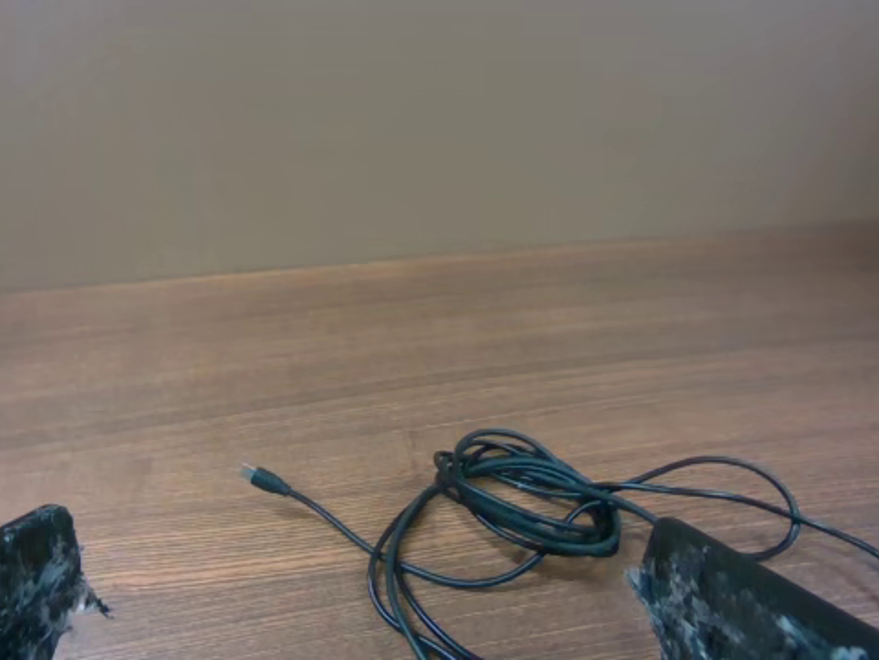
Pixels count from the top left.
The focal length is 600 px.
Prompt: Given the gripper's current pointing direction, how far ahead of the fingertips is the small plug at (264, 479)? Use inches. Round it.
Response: 8 inches

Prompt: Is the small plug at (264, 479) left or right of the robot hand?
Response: Left

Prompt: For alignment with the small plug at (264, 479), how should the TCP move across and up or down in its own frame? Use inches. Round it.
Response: Left 2 inches / down 6 inches

